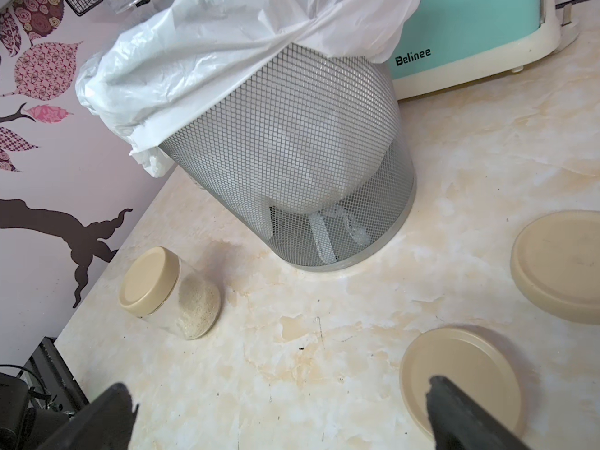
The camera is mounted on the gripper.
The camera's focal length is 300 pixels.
What's the approach distance from the fingertips to the beige lid located at (x=583, y=261)? (in inches) Tell me briefly.
Answer: About 5.3 in along the axis.
For alignment with the beige lid located at (x=583, y=261), would you move the gripper left or right? Tell me briefly.
Answer: right
